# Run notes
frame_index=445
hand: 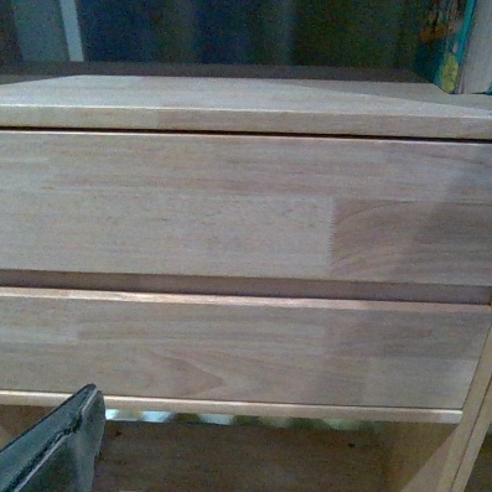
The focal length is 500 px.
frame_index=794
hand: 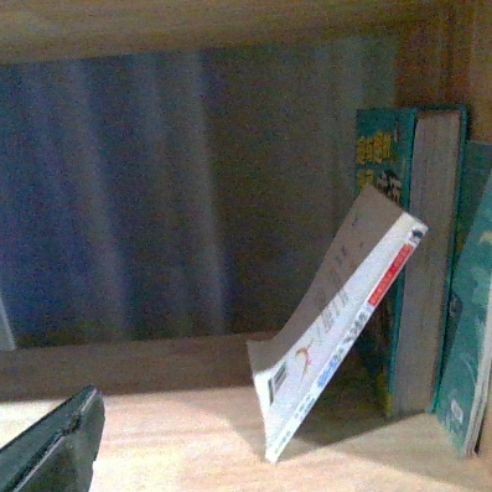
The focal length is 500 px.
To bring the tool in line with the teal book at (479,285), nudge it right.
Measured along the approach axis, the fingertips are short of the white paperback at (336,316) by 24 centimeters.
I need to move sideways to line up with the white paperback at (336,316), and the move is 5 centimeters right.
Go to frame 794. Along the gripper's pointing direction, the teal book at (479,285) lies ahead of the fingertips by 22 centimeters.
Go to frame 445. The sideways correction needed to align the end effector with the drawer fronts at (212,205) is 4 centimeters left.
